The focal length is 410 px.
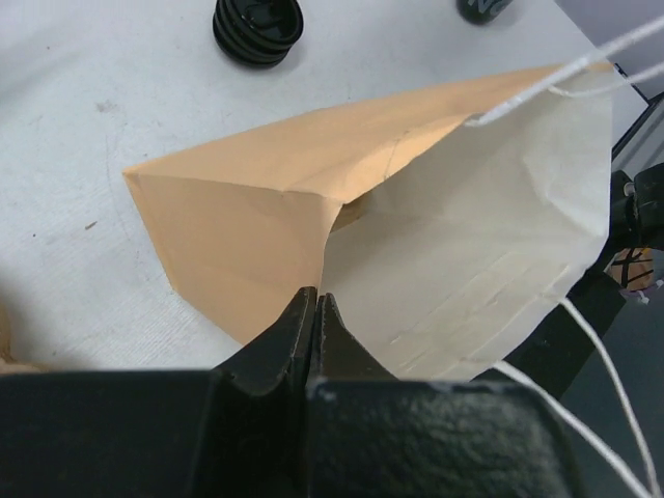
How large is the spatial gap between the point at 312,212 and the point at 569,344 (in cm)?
49.3

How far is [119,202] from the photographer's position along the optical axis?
40.9cm

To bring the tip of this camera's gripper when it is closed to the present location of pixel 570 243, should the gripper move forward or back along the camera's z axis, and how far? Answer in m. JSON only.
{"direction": "forward", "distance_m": 0.105}

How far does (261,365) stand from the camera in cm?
8.1

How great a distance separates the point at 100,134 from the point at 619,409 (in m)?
0.684

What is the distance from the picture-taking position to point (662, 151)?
0.608 metres

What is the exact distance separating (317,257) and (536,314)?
16.9 centimetres

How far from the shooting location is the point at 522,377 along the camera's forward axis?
0.469m

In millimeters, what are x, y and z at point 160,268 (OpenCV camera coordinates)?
(-169, 14, 405)

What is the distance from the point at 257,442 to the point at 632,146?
733 mm

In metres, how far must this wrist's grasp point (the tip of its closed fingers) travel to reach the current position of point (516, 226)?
0.188

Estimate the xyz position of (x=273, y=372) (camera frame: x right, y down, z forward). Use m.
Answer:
(-0.011, 0.023, 0.077)

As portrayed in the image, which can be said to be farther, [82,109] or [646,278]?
[646,278]

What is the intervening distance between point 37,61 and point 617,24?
79.6 cm

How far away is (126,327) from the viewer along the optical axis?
387mm

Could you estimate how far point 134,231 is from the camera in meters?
0.407

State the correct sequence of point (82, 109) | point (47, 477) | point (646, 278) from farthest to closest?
1. point (646, 278)
2. point (82, 109)
3. point (47, 477)

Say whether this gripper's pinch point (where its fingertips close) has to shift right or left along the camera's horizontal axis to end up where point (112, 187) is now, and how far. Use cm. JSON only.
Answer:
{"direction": "left", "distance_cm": 21.5}

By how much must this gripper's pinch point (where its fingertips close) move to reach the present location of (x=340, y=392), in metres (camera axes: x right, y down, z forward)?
(0.006, -0.006, -0.117)

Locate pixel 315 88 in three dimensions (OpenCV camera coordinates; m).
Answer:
(-0.017, -0.198, 0.489)

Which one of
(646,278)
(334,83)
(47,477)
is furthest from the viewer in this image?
(646,278)

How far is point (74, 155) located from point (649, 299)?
72.4 centimetres

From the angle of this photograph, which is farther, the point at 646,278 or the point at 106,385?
the point at 646,278

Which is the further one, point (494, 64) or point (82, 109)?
point (494, 64)

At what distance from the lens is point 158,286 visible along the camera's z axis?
401 mm

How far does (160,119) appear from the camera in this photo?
1.430 feet

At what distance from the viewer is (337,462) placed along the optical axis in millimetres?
29
